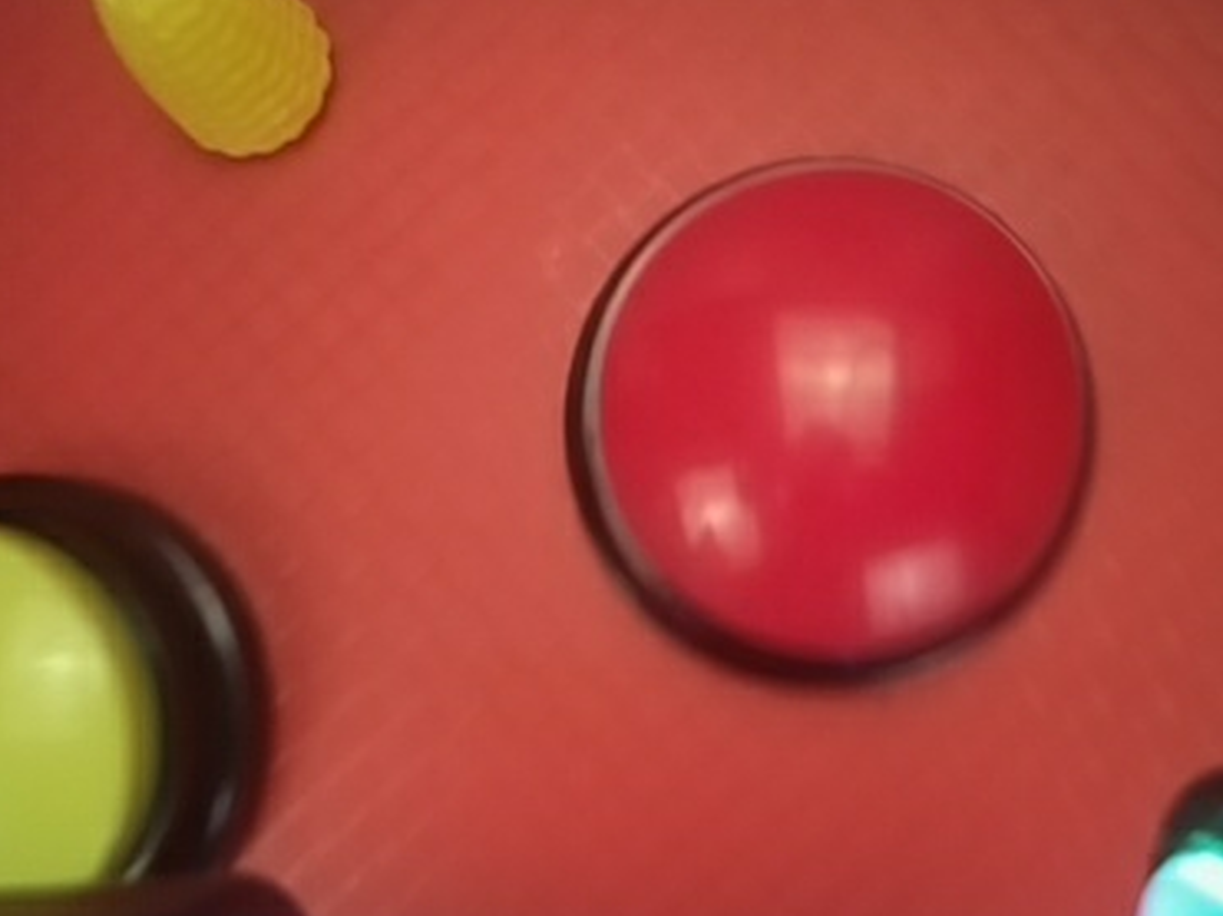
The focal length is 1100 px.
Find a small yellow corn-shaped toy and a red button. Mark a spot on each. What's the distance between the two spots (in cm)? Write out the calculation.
Small yellow corn-shaped toy: pixel (213, 38), depth ≈ 17.1 cm
Red button: pixel (837, 385), depth ≈ 15.9 cm
Offset across the image ≈ 11.6 cm
Depth offset = 17.1 - 15.9 = 1.2 cm
Straight-line distance = √(offset across the image² + depth offset²) = √(11.6² + 1.2²) = 11.7 cm
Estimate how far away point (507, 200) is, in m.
0.20
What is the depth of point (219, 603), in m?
0.19
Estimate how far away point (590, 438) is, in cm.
17.2
